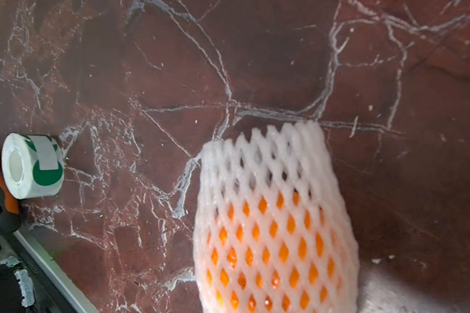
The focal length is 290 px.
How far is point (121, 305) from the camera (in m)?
0.24
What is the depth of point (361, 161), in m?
0.14
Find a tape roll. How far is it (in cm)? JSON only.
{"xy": [31, 155], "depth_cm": 24.1}
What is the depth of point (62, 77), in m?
0.25
